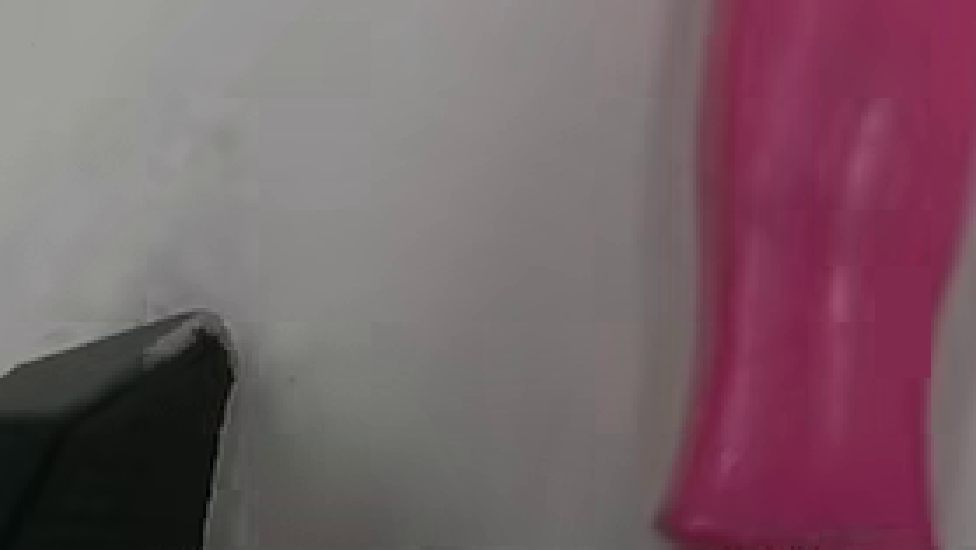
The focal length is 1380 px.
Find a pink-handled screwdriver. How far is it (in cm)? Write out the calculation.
Location: (858, 22)
Endpoints: (703, 256), (943, 282)
Span in the image = sqrt((943 - 703)**2 + (282 - 256)**2) = 241 px
Physical span ~ 1.7 cm
Depth = focal length * physical span / span in the image = 1380 * 1.7 / 241 = 9.7 cm
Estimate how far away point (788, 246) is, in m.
0.094
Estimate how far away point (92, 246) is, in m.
0.106
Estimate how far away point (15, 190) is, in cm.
10.7
